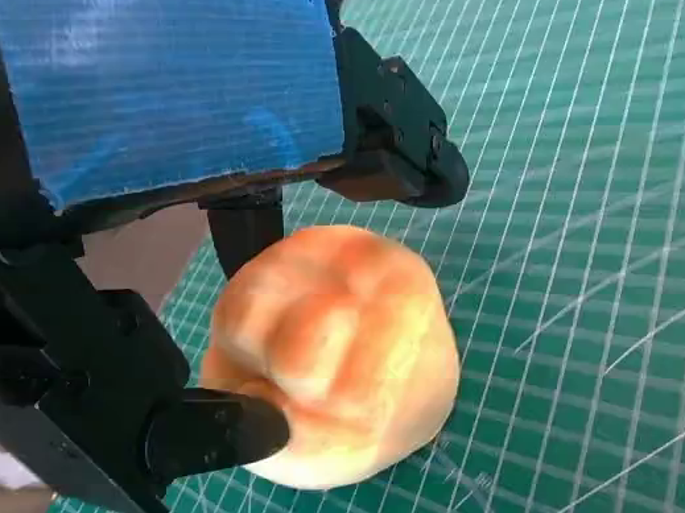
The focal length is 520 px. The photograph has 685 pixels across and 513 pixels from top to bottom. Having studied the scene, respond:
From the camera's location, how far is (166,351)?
8.8 centimetres

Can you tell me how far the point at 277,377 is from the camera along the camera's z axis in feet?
0.405

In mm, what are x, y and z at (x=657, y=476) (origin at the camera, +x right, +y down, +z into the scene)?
(73, 51, 120)

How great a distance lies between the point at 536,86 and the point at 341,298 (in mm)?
137

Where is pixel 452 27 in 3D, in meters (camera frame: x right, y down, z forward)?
(0.056, -0.117, 0.263)

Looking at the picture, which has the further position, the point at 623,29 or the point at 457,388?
the point at 623,29

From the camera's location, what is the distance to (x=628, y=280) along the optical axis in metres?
0.149

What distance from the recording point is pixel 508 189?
18.8 cm

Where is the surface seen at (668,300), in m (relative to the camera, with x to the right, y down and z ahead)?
(0.088, 0.012, 0.140)

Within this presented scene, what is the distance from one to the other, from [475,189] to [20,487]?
651 millimetres

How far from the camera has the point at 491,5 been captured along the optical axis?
0.837 ft

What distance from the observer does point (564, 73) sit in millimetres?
206

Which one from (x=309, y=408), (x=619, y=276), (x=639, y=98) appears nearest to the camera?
(x=309, y=408)

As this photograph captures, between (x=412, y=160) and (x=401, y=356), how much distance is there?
48 millimetres

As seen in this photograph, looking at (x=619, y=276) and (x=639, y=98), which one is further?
(x=639, y=98)

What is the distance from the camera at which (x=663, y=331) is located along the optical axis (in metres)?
0.137

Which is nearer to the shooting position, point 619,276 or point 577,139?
point 619,276

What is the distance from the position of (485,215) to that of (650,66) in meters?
0.081

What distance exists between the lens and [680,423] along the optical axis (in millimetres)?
124

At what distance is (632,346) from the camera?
0.138 metres

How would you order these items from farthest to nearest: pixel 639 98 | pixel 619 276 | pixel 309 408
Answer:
pixel 639 98 → pixel 619 276 → pixel 309 408

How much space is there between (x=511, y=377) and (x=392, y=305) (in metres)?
0.045

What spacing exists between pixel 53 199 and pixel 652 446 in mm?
136
